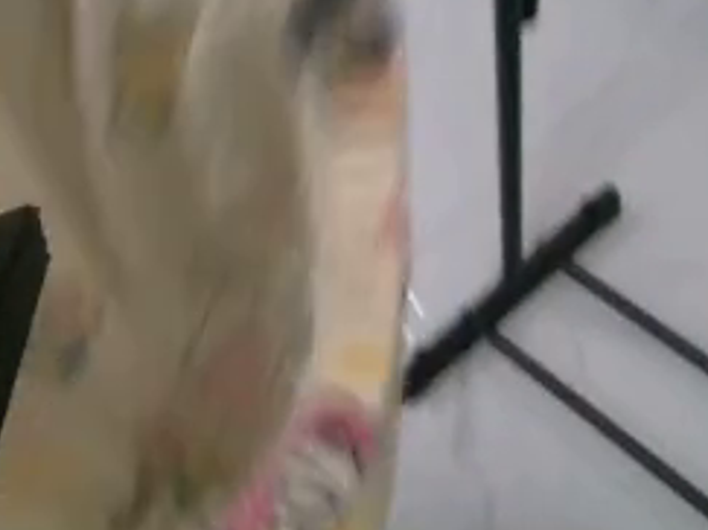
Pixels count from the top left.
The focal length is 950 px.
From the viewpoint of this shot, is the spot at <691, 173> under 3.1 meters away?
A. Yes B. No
A

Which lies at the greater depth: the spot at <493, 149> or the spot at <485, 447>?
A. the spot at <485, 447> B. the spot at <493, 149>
B

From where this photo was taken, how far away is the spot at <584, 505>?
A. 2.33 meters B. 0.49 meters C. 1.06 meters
C

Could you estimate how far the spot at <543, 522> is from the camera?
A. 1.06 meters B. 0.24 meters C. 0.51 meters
A

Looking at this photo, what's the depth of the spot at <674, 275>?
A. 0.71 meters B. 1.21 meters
B

